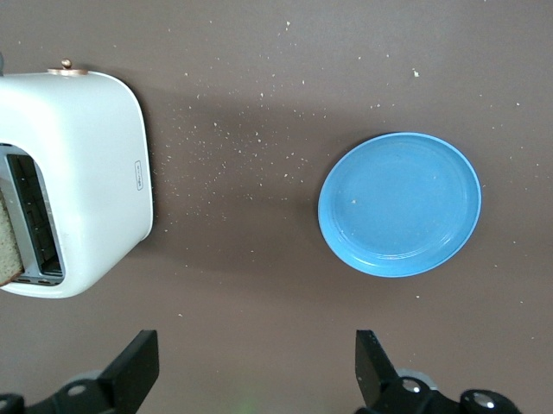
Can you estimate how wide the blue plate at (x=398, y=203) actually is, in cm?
Something like 19.8 cm.

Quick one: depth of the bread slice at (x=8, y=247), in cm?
It's about 32.9 cm away.

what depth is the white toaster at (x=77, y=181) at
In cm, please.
Looks like 30.9 cm.

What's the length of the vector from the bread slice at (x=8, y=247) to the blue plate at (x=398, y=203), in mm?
439 mm or so.

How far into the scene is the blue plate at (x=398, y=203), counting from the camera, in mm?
434 mm or so.

